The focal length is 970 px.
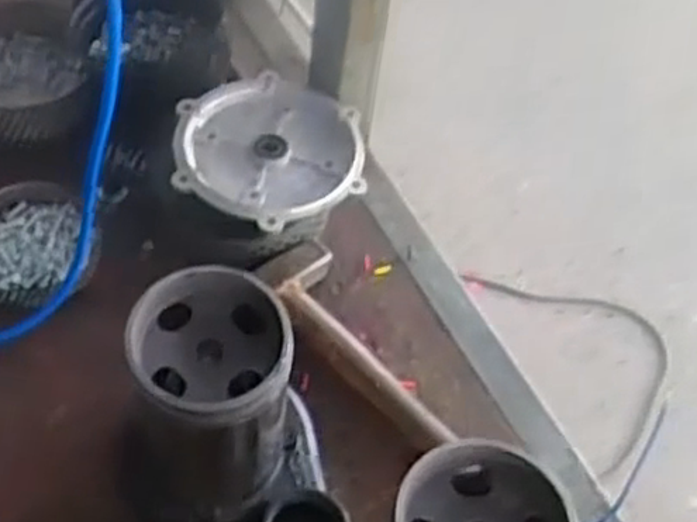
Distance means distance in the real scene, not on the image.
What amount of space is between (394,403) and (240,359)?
0.16 meters

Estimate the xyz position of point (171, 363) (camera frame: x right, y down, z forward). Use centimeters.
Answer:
(-9.8, 5.7, 53.4)

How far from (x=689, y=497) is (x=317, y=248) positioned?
1.04 meters

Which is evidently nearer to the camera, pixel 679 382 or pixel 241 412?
pixel 241 412

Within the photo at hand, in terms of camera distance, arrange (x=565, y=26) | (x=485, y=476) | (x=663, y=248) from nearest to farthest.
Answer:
(x=485, y=476), (x=663, y=248), (x=565, y=26)

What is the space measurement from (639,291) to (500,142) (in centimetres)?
40.5

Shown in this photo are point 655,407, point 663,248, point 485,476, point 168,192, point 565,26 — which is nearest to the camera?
point 485,476

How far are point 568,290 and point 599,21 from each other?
63.5 cm

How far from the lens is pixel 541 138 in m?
1.92

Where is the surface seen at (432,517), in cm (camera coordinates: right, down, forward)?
(4.2, 12.9, 49.0)

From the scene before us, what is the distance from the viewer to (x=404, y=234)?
2.564 feet

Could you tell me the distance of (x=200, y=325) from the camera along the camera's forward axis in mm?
551

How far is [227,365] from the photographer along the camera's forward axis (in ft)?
1.76

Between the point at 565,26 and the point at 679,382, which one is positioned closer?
the point at 679,382

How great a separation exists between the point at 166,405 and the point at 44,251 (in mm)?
266

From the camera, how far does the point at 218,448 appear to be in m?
0.57

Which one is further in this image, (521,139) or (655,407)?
(521,139)

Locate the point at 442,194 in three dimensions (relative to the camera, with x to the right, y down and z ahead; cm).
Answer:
(18.0, -12.6, 186.4)

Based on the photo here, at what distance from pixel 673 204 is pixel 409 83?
55.8 cm

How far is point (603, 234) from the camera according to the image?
1831 millimetres

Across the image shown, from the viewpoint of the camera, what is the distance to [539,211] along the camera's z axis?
1.86 metres

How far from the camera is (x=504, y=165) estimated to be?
1904 mm

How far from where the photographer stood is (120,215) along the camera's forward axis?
76.9cm
